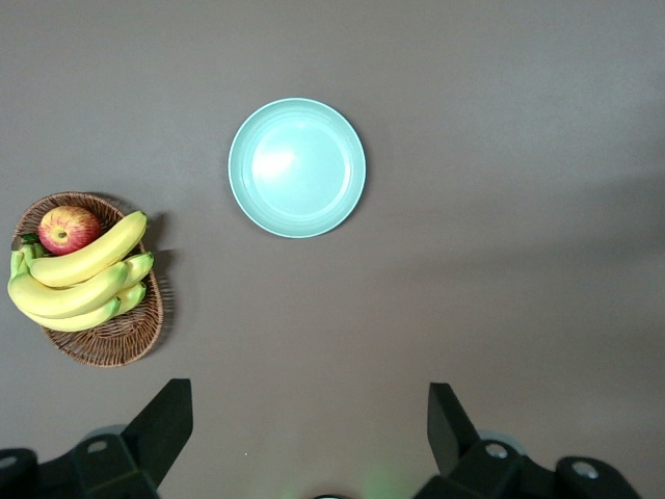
Camera-wise, the plate near (298,167) or point (339,441), which is closer?
Answer: The plate near (298,167)
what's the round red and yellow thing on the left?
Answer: an apple
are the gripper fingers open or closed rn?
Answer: open, spread apart
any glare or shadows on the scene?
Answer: Yes, there's a bright glare spot on the turquoise dish and soft shadows on the grey surface.
